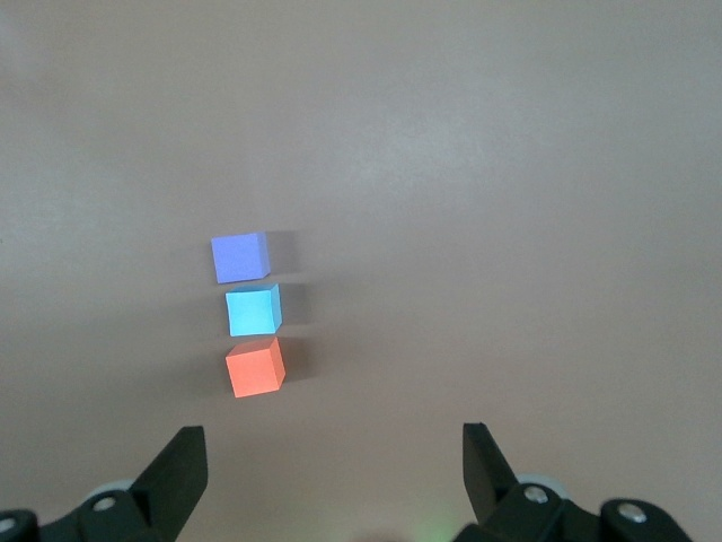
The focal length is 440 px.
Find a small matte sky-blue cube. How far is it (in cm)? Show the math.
Pixel: (254, 305)
Edge pixels: (228, 311), (280, 308)
Span in pixels = √((280 − 228)² + (311 − 308)²) = 52 px
Real span ≈ 6.9 cm
Depth = focal length × real span / span in pixels = 440 × 6.9 / 52 = 58.4 cm
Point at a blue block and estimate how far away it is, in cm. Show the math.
Pixel: (239, 254)
Edge pixels: (214, 261), (268, 254)
Span in pixels = √((268 − 214)² + (261 − 254)²) = 54 px
Real span ≈ 7.0 cm
Depth = focal length × real span / span in pixels = 440 × 7.0 / 54 = 57.0 cm
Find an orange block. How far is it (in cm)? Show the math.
Pixel: (256, 369)
Edge pixels: (229, 374), (282, 361)
Span in pixels = √((282 − 229)² + (374 − 361)²) = 55 px
Real span ≈ 7.3 cm
Depth = focal length × real span / span in pixels = 440 × 7.3 / 55 = 58.4 cm
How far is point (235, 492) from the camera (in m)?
0.694
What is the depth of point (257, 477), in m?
0.691
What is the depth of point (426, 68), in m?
0.602
